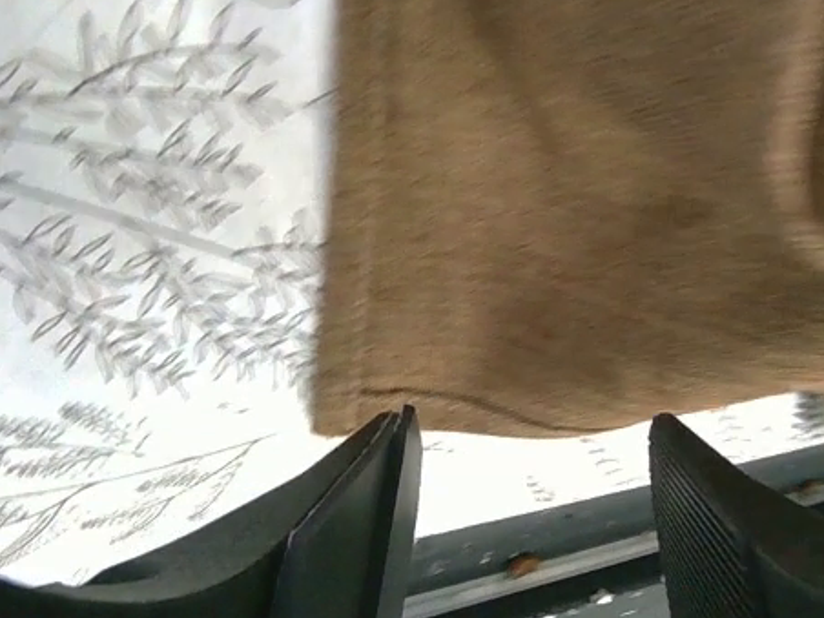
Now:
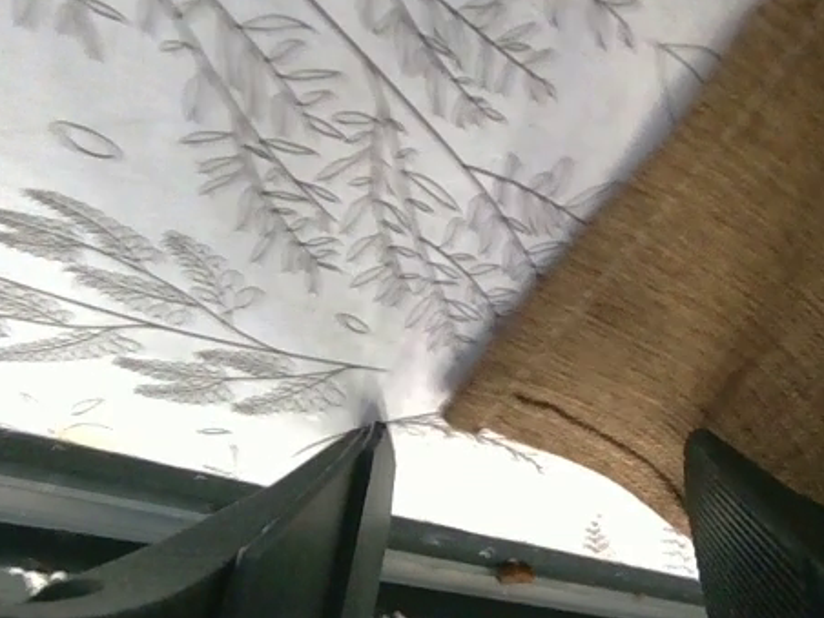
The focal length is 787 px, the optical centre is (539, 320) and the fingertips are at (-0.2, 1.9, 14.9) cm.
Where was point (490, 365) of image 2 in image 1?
[325, 375]
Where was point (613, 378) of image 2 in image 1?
[432, 343]
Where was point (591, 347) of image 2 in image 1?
[398, 326]
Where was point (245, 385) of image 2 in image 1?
[186, 497]
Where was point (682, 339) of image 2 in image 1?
[464, 288]
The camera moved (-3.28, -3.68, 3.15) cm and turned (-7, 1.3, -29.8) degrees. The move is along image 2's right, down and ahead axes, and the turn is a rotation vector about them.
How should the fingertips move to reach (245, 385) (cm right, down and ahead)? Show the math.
In image 1: (186, 497)
Lens distortion: small
Without the rotation = (186, 497) rotated by (7, -1.3, 29.8) degrees = (150, 201)
Shift in y = 201 - 385 = -184 px
Pixels from centre = 201 - 320 = -119 px
Depth = (focal length * move down - pixels from centre * move ahead) / shift = (787 * (-3.68) - (-119) * 3.15) / (-184) = (-2896.16 - (-374.85)) / (-184) = -2521.31 / (-184) = 13.7 cm
Right of the camera = (x - centre x) * depth / focal length = (245 - 539) * 13.7 / 787 = -5.1 cm
Down from the camera = (y - centre y) * depth / focal length = (385 - 320) * 13.7 / 787 = 1.1 cm
Offset = (right, down, depth) - fingertips = (-5.1, 1.1, 13.7) - (-0.2, 1.9, 14.9) = (-4.9, -0.8, -1.2) cm
If I closed now, would that point be between the fingertips? maybe
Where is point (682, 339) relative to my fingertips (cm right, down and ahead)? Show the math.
In image 1: (464, 288)
Lens distortion: small
Without the rotation = (464, 288) rotated by (7, -1.3, 29.8) degrees = (497, 156)
Shift in x = 497 - 682 = -185 px
Pixels from centre = 497 - 539 = -42 px
Depth = (focal length * move right - pixels from centre * move ahead) / shift = (787 * (-3.28) - (-42) * 3.15) / (-185) = (-2581.36 - (-132.3)) / (-185) = -2449.06 / (-185) = 13.2 cm
Right of the camera = (x - centre x) * depth / focal length = (682 - 539) * 13.2 / 787 = 2.4 cm
Down from the camera = (y - centre y) * depth / focal length = (339 - 320) * 13.2 / 787 = 0.3 cm
Offset = (right, down, depth) - fingertips = (2.4, 0.3, 13.2) - (-0.2, 1.9, 14.9) = (2.6, -1.6, -1.7) cm
If I closed now, would that point be between the fingertips? no
